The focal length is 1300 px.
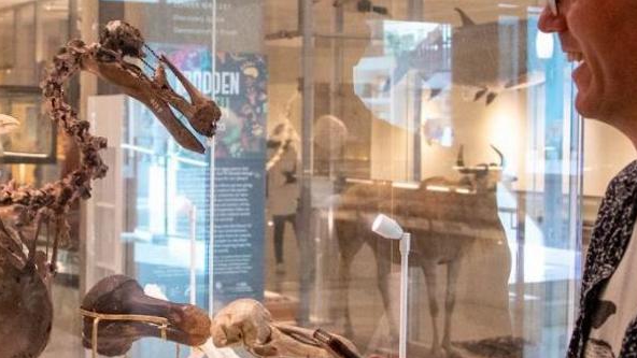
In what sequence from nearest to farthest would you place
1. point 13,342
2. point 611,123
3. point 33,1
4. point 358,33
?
point 611,123 → point 13,342 → point 33,1 → point 358,33

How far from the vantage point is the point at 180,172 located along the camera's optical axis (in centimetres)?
545

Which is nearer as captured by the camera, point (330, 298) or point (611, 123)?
point (611, 123)

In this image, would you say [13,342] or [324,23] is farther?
[324,23]

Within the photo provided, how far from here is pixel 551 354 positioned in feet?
19.6

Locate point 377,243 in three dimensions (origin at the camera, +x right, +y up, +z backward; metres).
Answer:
(0.28, -0.30, -6.09)

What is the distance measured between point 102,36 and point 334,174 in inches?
126

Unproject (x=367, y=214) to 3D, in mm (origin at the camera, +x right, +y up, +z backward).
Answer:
(229, -166, -6068)

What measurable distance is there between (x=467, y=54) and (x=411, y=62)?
0.85ft

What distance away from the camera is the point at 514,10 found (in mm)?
5933

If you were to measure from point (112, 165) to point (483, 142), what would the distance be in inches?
67.9

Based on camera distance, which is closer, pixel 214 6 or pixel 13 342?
pixel 13 342

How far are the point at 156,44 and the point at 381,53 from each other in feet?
3.76

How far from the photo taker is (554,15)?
60.1 inches

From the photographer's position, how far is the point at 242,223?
221 inches

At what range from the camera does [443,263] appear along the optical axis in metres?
6.05

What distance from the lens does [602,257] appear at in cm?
160

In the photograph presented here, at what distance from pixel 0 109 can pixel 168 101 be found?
2283mm

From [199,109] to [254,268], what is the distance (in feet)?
9.18

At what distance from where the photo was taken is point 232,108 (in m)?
5.58

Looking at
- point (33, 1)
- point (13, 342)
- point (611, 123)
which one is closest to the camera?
point (611, 123)

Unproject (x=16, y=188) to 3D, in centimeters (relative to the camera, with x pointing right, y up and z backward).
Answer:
(-67, -2, -290)

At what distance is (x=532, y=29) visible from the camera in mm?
5953
